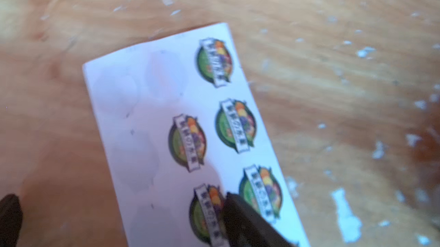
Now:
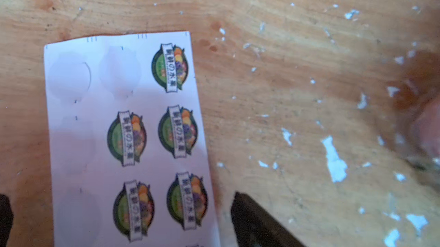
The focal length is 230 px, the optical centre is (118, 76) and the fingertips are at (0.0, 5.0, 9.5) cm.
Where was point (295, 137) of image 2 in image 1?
[302, 188]
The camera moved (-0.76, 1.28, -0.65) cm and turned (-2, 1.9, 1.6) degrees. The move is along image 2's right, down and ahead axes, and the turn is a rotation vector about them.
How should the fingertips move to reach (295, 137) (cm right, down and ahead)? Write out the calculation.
Same point in image 1: (302, 188)
Lens distortion: small
Without the rotation = (302, 188) rotated by (2, -1.9, -1.6) degrees = (290, 171)
Shift in y = 171 - 137 = 34 px
Pixels from centre = 171 - 76 = 95 px
Depth = (focal length · move down - pixels from centre · move ahead) / shift = (230 · 1.28 - 95 · (-0.65)) / 34 = (294.4 - (-61.75)) / 34 = 356.15 / 34 = 10.5 cm
Right of the camera ≈ 8.1 cm
Down from the camera ≈ 2.6 cm
From the fingertips = (right, down, depth) - fingertips = (8.1, 2.6, 10.5) - (0.0, 5.0, 9.5) = (8.1, -2.4, 1.0) cm
Is that point where the fingertips would close? no
